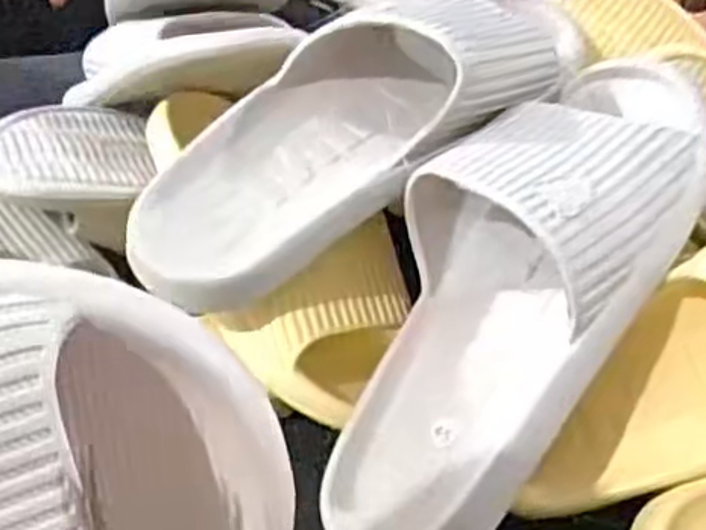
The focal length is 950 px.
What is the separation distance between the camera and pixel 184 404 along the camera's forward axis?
25.9 centimetres

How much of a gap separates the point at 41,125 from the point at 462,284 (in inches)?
11.01

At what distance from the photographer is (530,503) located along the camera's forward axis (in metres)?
0.44

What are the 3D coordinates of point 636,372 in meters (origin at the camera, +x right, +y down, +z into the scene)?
(0.133, 0.050, 0.446)

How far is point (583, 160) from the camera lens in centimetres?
42.7

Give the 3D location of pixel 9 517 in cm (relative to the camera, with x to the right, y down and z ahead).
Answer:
(-8.0, 5.9, 21.7)

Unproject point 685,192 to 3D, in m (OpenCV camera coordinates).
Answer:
(0.150, -0.033, 0.431)

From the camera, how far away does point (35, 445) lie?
0.22 m

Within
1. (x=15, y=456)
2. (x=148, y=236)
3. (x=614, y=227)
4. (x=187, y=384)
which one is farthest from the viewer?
(x=148, y=236)

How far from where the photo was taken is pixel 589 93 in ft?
1.69

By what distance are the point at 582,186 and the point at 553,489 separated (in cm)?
14.1

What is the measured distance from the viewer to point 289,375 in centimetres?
46.8

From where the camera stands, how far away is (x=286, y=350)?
0.47 m

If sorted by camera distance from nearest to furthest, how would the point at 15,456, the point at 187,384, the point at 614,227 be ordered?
the point at 15,456, the point at 187,384, the point at 614,227

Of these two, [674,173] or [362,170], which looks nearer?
[674,173]

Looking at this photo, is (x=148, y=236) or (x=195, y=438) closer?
(x=195, y=438)

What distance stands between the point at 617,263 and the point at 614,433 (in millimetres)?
84

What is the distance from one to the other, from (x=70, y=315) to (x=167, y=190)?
9.84 inches

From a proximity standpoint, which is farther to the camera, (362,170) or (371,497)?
(362,170)

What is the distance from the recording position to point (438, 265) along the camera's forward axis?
1.598ft

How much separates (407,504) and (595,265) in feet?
0.44

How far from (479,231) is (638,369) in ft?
0.34

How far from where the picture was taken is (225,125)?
1.680 ft
